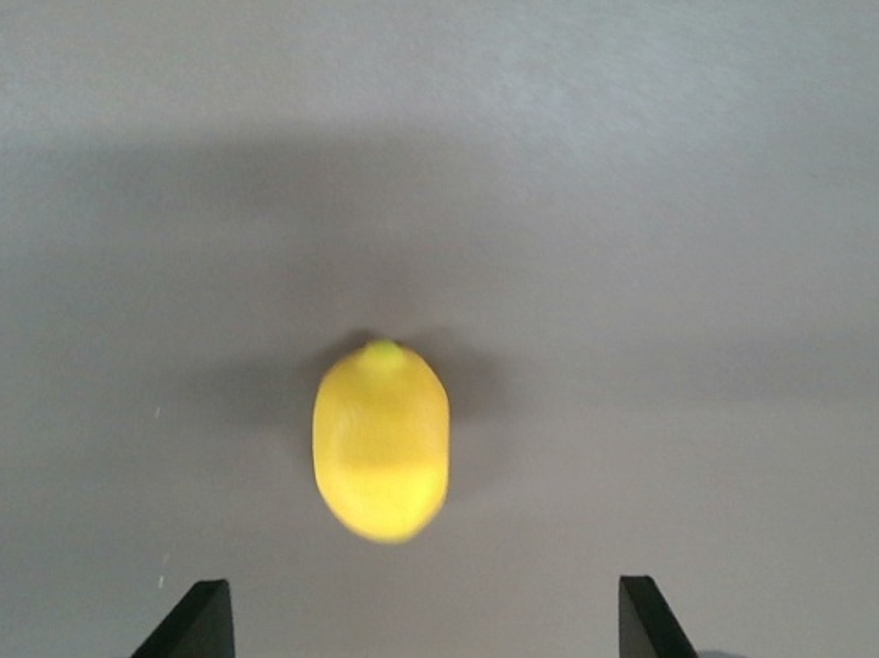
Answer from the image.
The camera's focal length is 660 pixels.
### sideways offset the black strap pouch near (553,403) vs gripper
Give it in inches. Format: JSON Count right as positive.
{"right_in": null}

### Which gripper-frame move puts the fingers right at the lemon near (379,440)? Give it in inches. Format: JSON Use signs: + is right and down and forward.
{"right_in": -0.9, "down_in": -0.5, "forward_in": 3.9}

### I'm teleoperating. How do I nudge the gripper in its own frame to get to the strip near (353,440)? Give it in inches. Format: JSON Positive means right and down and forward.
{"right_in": null, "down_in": null, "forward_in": null}

